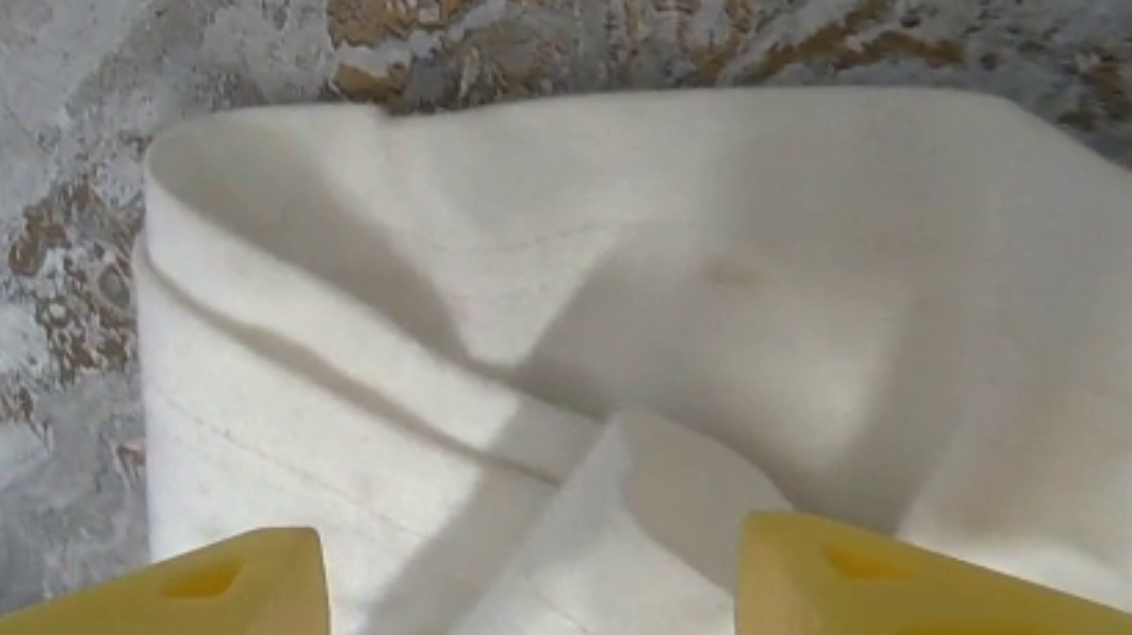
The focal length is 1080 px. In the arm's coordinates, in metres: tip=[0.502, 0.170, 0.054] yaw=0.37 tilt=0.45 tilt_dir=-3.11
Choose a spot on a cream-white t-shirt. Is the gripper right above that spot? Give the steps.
Cream-white t-shirt: pixel (793, 329)
Going straight down, the gripper lands at: (601, 469)
Error right in the image ≈ 0.017 m
Error up in the image ≈ 0.013 m
Image right, in the arm's axes = (cos(yaw), sin(yaw)) = (cos(0.37), sin(0.37)) = (0.932, 0.362)
Image up, in the arm's axes = (-sin(yaw), cos(yaw)) = (-0.362, 0.932)
Move = error right × image right + error up × image up = 0.017 × (0.932, 0.362) + 0.013 × (-0.362, 0.932) = (0.011, 0.018) m
Target = tip + move = (0.502, 0.170) + (0.011, 0.018) = (0.513, 0.188) m
Distance to move = √(0.011² + 0.018²) = 0.021 m
Lined up (within 0.02 m)? 0.021 ≥ 0.02, so no
